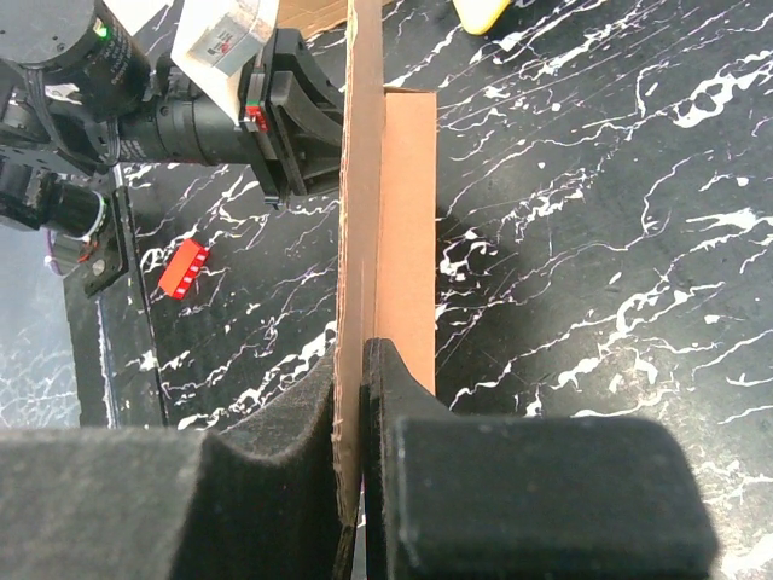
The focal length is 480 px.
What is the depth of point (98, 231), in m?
0.580
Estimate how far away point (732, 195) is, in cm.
29.6
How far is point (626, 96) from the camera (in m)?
0.341
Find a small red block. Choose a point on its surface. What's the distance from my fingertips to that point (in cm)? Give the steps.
Where the fingertips would meet: at (361, 348), depth ≈ 14.9 cm
Small red block: at (189, 259), depth ≈ 48.6 cm
Forward = object depth − fingertip depth = 48.6 − 14.9 = 33.7 cm
Right of the fingertips ≈ -19.6 cm
Down from the fingertips ≈ -5.3 cm
Distance = √(forward² + right² + down²) = √(33.7² + (-19.6)² + (-5.3)²) = 39.3 cm
